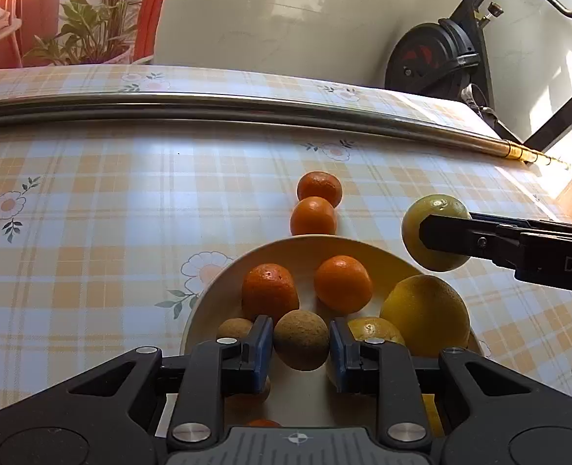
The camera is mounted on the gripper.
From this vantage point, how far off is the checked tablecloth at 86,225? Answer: 238 mm.
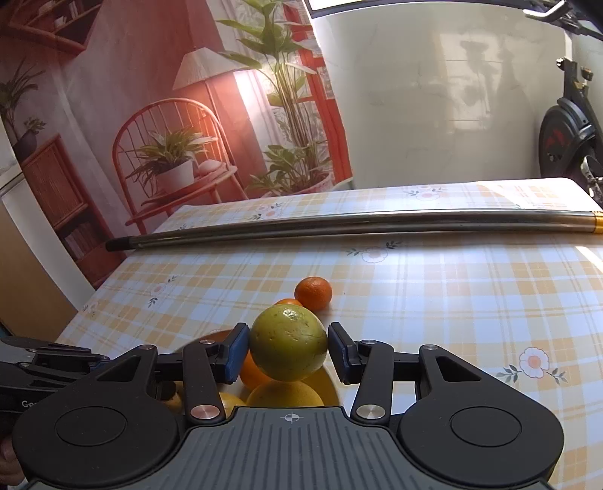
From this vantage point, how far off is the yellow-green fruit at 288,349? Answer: 125 mm.
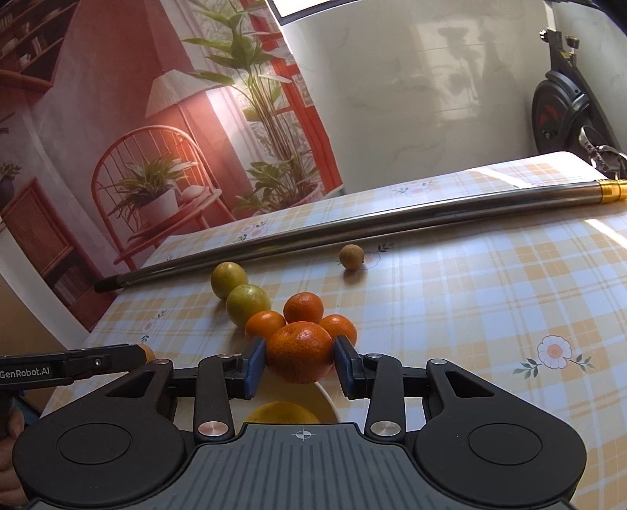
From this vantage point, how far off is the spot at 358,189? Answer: 1405 mm.
